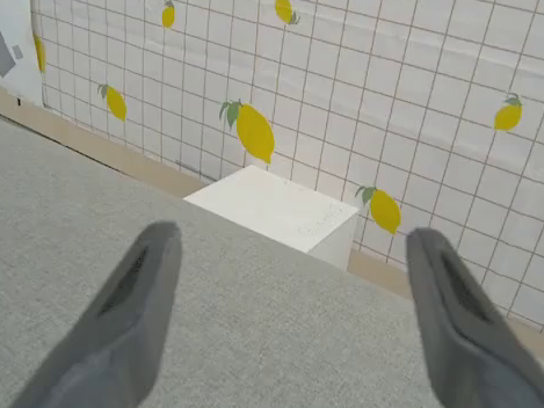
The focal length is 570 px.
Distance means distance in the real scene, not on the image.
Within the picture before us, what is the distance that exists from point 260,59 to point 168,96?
227 millimetres

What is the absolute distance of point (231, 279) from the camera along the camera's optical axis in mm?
349

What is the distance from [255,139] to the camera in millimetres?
976

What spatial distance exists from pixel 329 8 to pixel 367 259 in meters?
0.40

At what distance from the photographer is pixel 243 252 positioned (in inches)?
15.01

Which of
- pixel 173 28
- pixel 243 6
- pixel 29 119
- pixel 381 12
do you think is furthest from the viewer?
pixel 29 119

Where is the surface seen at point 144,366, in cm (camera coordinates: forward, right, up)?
(9.0, -2.0, -2.6)

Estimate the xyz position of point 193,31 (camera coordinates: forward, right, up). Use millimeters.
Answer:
(969, -134, 296)

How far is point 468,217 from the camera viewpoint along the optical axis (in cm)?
81.3

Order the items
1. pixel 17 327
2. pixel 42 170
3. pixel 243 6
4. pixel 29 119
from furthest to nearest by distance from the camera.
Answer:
pixel 29 119 → pixel 243 6 → pixel 42 170 → pixel 17 327

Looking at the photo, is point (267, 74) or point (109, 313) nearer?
point (109, 313)

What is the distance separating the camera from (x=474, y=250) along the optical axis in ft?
2.70

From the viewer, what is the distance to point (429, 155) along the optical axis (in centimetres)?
81.2

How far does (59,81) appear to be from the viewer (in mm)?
1212

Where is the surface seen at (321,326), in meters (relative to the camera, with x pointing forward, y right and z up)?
(0.320, 0.028, -0.068)

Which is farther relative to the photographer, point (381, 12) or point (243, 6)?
point (243, 6)

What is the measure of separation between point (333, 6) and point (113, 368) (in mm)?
801

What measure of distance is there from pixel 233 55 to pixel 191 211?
1.878ft

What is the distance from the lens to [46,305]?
302 mm

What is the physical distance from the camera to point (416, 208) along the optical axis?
0.85 m

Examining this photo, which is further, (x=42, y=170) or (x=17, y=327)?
(x=42, y=170)

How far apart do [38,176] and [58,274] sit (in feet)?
0.44

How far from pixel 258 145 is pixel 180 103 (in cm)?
18.0
